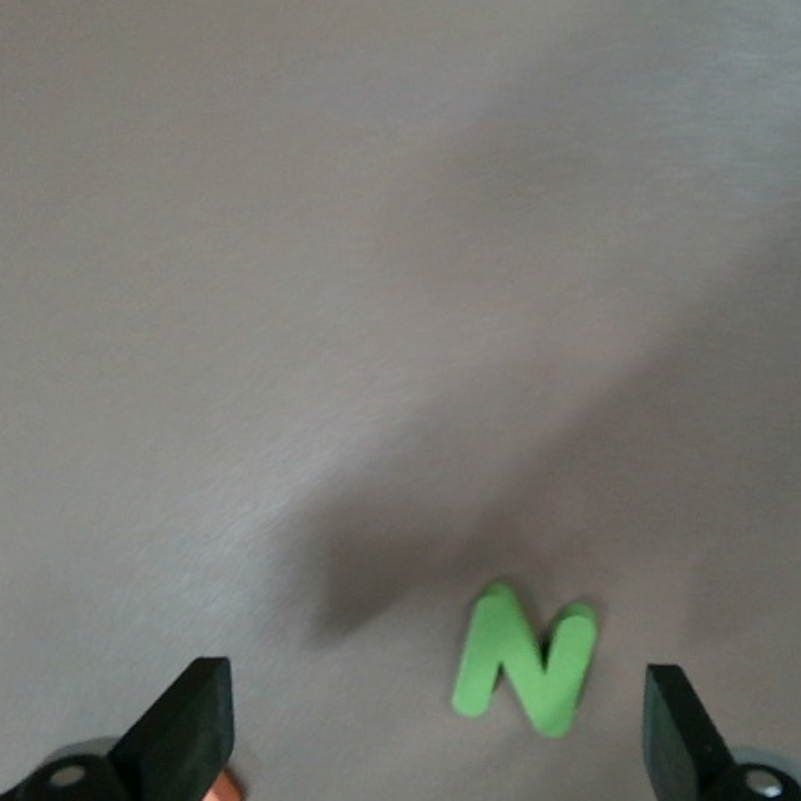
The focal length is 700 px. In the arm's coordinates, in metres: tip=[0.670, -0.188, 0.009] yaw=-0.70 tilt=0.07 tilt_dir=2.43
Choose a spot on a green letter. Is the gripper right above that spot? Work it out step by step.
Green letter: at (499, 642)
Where the gripper would land: (446, 671)
Error right in the image ~ 0.014 m
Error up in the image ~ 0.009 m
Image right, in the arm's axes = (cos(yaw), sin(yaw)) = (cos(-0.70), sin(-0.70)) = (0.765, -0.644)
Image up, in the arm's axes = (-sin(yaw), cos(yaw)) = (0.644, 0.765)
Move = error right * image right + error up * image up = 0.014 * (0.765, -0.644) + 0.009 * (0.644, 0.765) = (0.017, -0.002) m
Goal = tip + move = (0.670, -0.188) + (0.017, -0.002) = (0.687, -0.190) m
Length of the move = sqrt(0.017**2 + (-0.002)**2) = 0.017 m
Lined up (within 0.02 m)? 0.017 < 0.02, so yes
